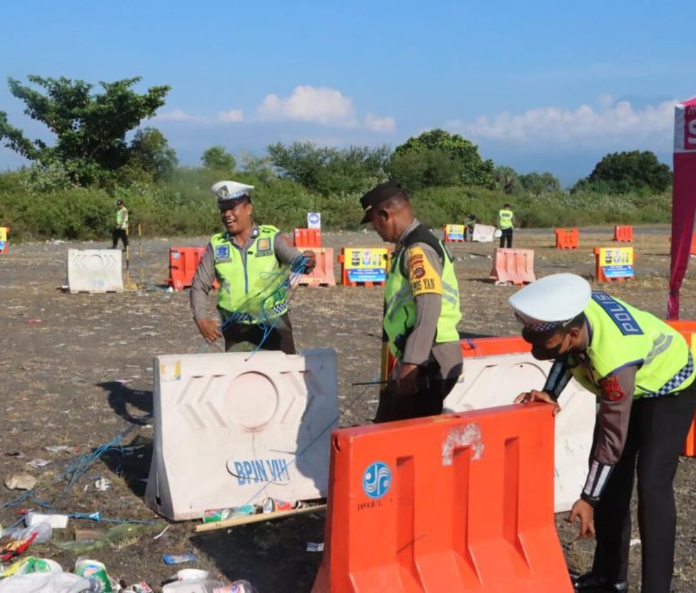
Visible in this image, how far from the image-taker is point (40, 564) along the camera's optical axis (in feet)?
14.3

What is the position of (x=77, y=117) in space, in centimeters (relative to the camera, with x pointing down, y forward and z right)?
(-953, 4797, -1444)

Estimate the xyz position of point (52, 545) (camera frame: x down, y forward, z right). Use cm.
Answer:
(139, 503, -165)

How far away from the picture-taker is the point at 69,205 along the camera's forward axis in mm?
40750

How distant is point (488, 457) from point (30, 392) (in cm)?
634

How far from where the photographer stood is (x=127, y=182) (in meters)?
49.4

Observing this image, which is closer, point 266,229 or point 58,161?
point 266,229

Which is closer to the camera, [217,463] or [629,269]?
[217,463]

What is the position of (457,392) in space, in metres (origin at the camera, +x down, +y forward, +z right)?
(0.61, 5.73, 0.70)

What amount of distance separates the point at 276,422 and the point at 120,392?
377cm

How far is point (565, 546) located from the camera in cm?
511

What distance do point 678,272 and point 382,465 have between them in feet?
20.9

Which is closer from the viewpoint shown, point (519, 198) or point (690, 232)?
point (690, 232)

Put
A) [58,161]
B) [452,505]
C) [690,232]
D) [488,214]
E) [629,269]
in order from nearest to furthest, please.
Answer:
[452,505] → [690,232] → [629,269] → [58,161] → [488,214]

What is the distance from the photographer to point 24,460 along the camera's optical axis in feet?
21.9

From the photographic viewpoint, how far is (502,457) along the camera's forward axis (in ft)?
13.1

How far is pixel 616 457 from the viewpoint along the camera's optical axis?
370cm

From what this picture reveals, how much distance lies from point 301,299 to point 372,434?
14.1m

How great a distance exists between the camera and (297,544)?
5062mm

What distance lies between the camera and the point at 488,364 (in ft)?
19.1

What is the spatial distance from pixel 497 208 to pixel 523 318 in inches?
2361

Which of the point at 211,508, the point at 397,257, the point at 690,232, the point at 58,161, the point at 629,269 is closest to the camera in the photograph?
the point at 397,257

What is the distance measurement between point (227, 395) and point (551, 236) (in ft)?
142
